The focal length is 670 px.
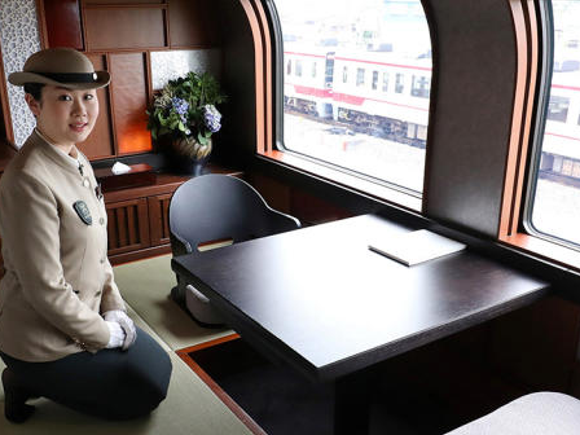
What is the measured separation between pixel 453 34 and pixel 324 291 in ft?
4.23

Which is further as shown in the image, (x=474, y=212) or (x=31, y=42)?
(x=31, y=42)

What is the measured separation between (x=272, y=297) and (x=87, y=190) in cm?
75

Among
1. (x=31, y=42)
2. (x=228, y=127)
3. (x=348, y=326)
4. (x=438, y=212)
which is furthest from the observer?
(x=228, y=127)

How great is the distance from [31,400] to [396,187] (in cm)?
210

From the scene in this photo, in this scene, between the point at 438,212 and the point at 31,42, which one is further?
the point at 31,42

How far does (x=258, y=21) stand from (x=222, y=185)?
52.1 inches

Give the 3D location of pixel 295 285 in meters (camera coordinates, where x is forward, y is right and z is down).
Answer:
(2.50, 0.03, 0.26)

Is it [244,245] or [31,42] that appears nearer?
[244,245]

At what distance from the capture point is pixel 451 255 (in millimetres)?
2854

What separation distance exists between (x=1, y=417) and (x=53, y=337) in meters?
0.53

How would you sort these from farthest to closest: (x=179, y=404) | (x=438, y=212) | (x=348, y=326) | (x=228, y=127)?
(x=228, y=127) > (x=438, y=212) > (x=179, y=404) > (x=348, y=326)

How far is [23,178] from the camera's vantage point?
2208mm

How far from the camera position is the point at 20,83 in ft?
7.49

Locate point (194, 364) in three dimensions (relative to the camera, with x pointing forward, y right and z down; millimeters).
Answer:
(2981, -419, 658)

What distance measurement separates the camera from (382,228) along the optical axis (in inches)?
127

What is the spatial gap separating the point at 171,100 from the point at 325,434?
2.50 metres

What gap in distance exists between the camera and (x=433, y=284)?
8.34 ft

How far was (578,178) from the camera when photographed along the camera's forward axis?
271 centimetres

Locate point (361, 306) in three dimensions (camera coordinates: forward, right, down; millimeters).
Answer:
(2334, 255, 314)

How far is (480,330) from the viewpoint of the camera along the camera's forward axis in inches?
118

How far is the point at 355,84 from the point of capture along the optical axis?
3.93 metres

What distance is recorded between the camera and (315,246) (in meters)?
2.94
